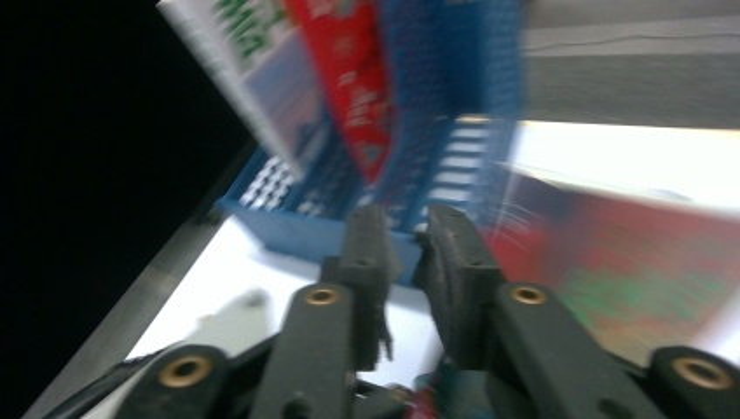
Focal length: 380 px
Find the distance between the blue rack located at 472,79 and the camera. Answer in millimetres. 448 mm
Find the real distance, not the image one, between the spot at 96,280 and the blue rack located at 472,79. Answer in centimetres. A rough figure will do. 110 cm
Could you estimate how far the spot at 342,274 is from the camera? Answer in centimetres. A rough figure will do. 8 cm
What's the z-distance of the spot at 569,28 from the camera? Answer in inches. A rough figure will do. 61 in
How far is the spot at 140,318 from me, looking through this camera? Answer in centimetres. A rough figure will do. 118 cm
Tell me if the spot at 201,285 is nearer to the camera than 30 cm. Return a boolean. false
